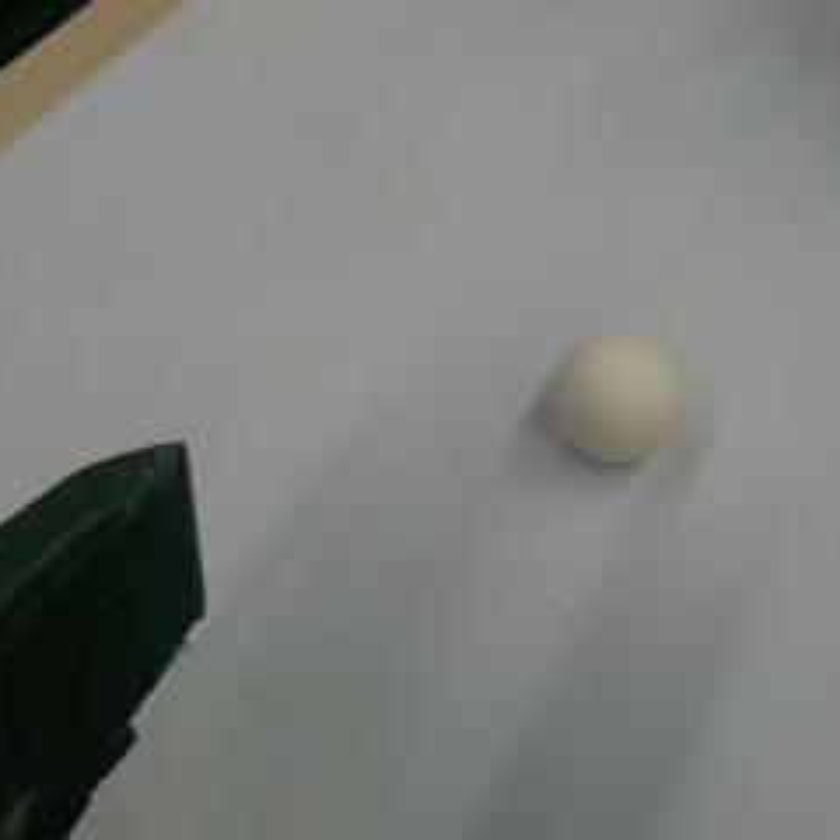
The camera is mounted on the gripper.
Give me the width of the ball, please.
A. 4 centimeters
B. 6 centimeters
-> A.
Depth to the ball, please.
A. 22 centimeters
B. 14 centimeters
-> A.
